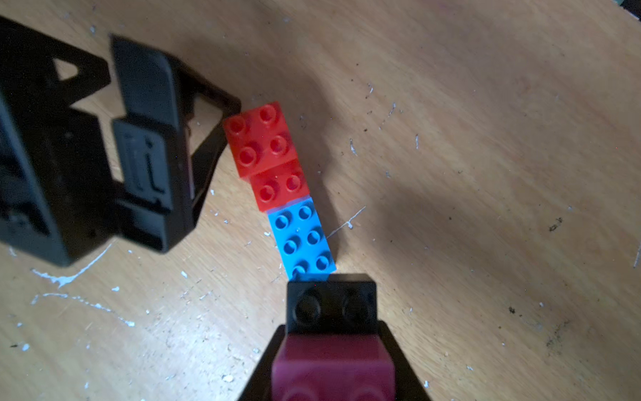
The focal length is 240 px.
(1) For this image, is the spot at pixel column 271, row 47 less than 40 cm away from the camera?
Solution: yes
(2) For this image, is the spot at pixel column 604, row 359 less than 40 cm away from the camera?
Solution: yes
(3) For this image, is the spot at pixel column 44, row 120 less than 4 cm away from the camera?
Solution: no
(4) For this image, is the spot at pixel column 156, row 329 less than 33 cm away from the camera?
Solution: yes
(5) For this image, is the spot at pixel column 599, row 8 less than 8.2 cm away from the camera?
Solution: no
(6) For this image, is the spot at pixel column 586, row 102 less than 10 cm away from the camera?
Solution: no
